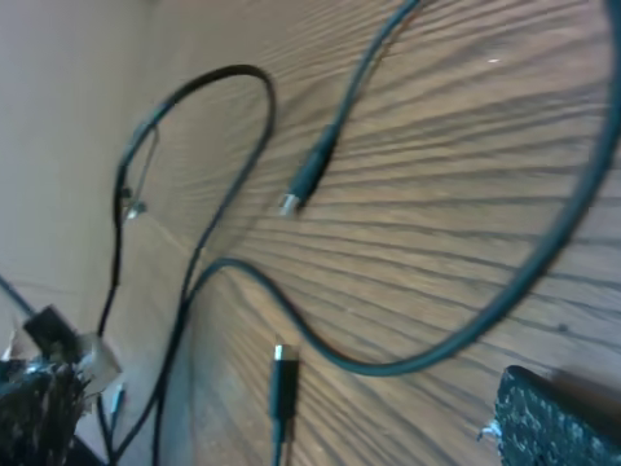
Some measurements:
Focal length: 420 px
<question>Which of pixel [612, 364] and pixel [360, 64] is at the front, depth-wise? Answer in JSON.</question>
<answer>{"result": "pixel [612, 364]"}</answer>
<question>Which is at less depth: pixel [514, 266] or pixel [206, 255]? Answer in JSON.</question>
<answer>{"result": "pixel [514, 266]"}</answer>
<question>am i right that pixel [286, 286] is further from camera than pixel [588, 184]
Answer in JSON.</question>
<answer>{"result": true}</answer>
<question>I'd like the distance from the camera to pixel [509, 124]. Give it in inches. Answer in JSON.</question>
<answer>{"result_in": 5.1}</answer>
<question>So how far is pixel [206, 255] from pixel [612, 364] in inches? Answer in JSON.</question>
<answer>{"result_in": 10.4}</answer>
